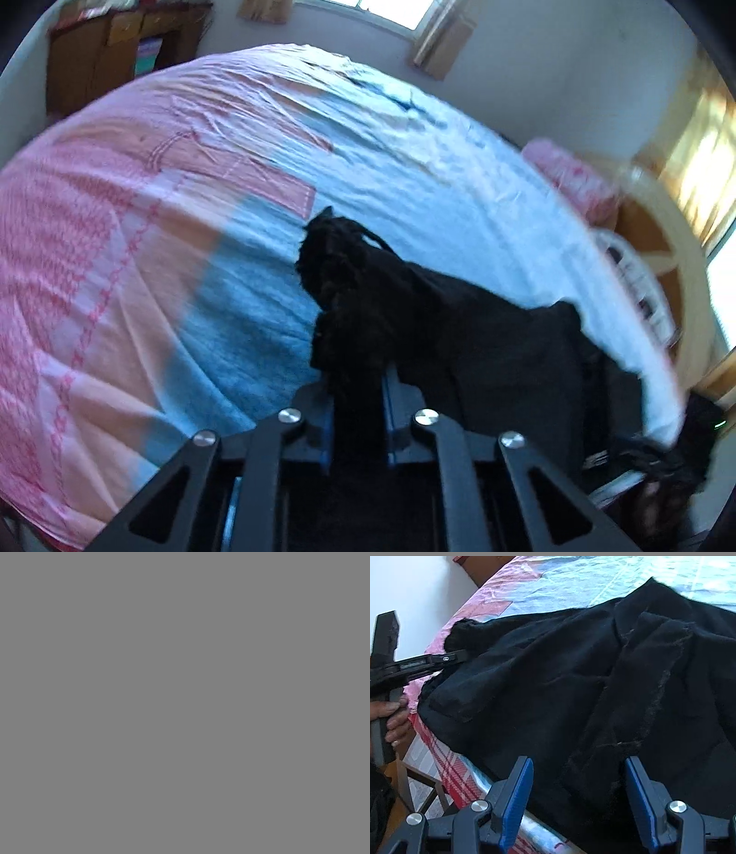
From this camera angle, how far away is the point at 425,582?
5.525 ft

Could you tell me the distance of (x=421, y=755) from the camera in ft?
5.286

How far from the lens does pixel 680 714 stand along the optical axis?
0.121 metres

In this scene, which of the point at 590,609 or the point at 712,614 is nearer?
the point at 712,614

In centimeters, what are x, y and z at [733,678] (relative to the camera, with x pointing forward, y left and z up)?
(10.9, -11.0, 1.6)

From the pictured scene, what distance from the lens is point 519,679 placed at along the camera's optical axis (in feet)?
0.721

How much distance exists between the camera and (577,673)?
184mm

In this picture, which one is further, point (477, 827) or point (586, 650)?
point (586, 650)

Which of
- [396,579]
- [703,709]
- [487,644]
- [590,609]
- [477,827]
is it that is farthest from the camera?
[396,579]

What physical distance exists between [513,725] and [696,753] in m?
0.150

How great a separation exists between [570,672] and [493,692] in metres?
0.083

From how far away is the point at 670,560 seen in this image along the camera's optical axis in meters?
0.251

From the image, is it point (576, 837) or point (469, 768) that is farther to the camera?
point (469, 768)

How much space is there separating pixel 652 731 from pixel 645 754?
14mm

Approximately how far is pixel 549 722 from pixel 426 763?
5.548 feet

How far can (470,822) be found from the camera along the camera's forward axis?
0.070 metres

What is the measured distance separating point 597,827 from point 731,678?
0.411ft

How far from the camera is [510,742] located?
0.648 feet

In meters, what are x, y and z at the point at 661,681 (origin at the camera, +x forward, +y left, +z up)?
(0.123, -0.062, 0.013)

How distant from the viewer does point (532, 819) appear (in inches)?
6.20

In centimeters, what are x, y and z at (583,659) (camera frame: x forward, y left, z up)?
(18.5, -2.5, 3.8)

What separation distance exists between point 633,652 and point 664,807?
9.8cm

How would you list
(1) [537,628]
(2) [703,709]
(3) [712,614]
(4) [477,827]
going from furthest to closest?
1. (1) [537,628]
2. (3) [712,614]
3. (2) [703,709]
4. (4) [477,827]
